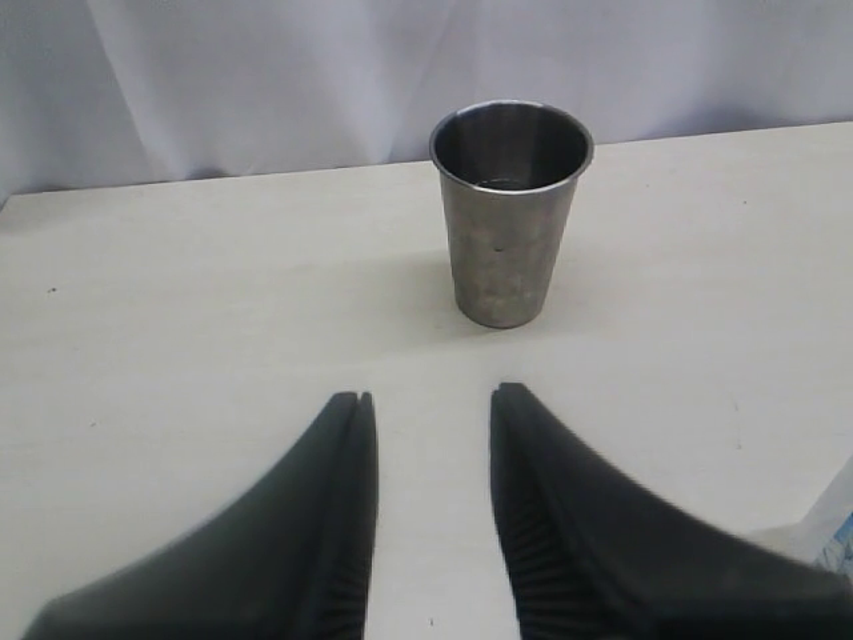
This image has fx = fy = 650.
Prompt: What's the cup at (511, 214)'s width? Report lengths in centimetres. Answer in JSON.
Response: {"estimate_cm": 7.3}

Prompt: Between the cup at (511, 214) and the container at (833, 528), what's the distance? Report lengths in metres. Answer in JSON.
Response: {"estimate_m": 0.201}

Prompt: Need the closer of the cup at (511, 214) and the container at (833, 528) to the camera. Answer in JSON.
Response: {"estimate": "container"}

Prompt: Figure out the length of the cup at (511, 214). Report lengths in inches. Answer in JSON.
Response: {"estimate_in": 5.3}

